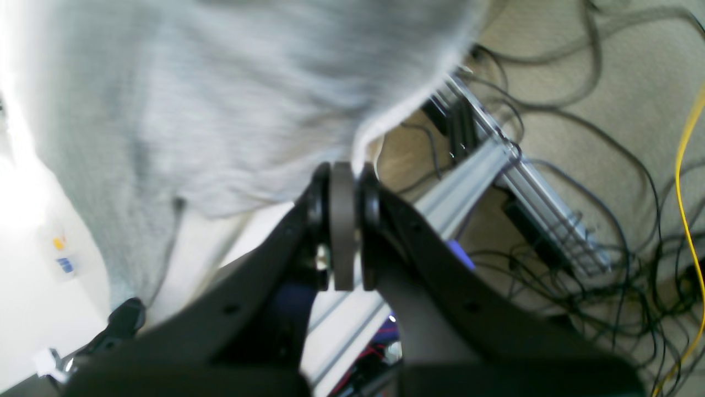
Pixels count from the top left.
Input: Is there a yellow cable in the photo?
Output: Yes, a yellow cable runs down the right side.
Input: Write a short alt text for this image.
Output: A robot gripper at a piece of grey fabric above a floor strewn with cables.
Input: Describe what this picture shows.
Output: A black gripper reaches towards a blurry grey cloth at the edge of a white surface, with a metal frame and many tangled cables on the floor below.
Input: Tell me by how much point <434, 111> is farther from the camera than point <341, 246>. [millimeters] Reply in plain English.
Output: Roughly 720 mm farther from the camera.
Input: Please tell me the depth of point <478, 107> as seen from the camera. [millimeters] Reply in plain English.
Output: It's 765 mm away.
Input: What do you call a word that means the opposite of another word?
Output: An antonym
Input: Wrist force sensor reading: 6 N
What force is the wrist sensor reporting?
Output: 6 N
Input: How much distance separates the camera from the aluminium frame rail at <495, 166>, in millimeters? Reply in plain English.
Output: The depth is 648 mm.
